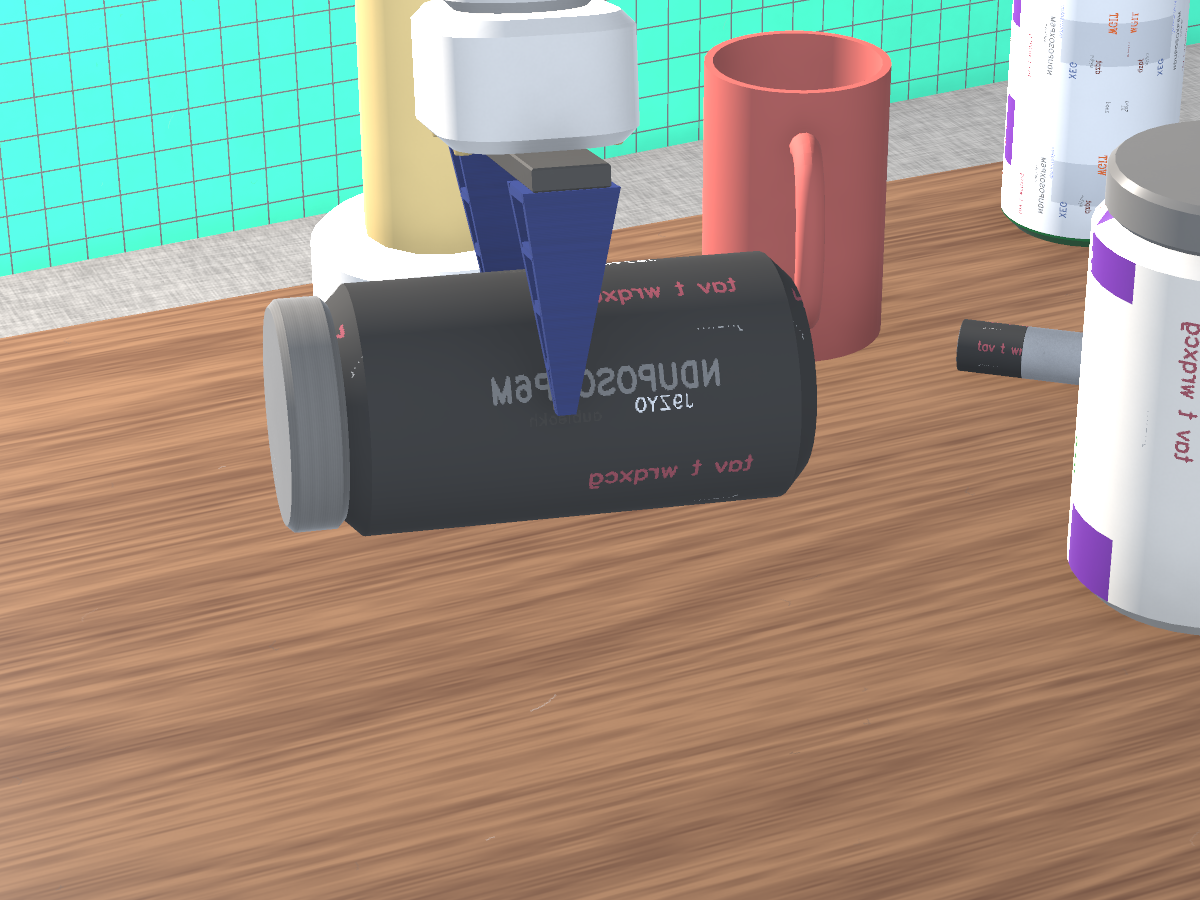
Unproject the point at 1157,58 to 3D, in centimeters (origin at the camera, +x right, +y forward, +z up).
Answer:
(20.8, 110.4, 14.6)

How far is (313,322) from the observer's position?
0.757m

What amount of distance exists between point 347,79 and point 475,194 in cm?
258.3

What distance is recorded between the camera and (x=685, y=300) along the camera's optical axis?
0.771 meters

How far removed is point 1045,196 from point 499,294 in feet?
1.370

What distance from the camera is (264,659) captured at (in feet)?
2.843

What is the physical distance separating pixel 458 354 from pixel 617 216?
2.658 m

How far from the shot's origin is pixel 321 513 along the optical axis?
76.1 cm

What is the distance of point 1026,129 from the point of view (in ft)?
3.700

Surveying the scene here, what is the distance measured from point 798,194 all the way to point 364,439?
0.281 m

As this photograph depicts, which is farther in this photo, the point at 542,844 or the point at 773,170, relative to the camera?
the point at 773,170

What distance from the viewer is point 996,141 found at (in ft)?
11.833

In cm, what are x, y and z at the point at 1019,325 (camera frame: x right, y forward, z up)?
(14.6, 103.0, 4.3)

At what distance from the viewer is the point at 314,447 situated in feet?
2.454

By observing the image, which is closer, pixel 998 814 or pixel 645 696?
pixel 998 814

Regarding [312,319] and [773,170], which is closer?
[312,319]

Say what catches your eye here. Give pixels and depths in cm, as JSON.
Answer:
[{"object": "mug", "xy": [802, 170], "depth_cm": 98.7}]

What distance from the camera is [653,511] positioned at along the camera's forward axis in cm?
94.7
